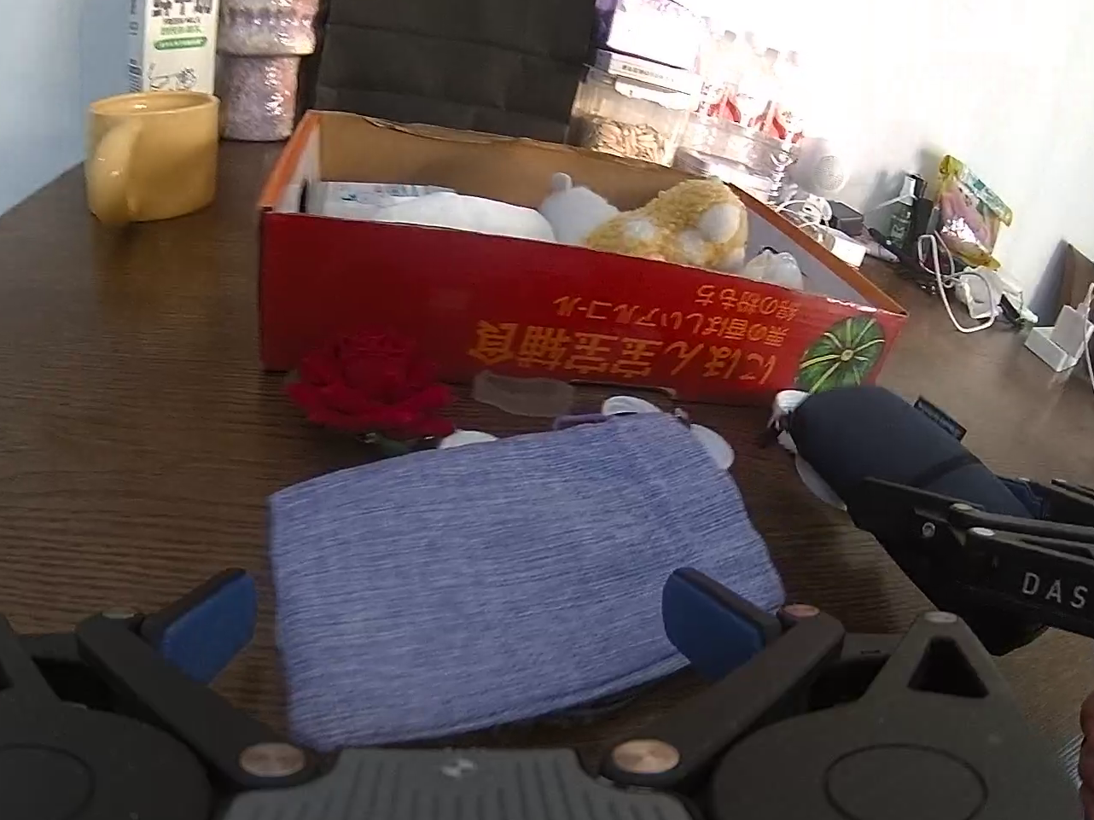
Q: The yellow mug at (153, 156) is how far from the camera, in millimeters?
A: 347 millimeters
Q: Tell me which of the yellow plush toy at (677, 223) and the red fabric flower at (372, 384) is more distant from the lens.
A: The yellow plush toy
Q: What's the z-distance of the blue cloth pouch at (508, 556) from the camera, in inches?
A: 6.8 inches
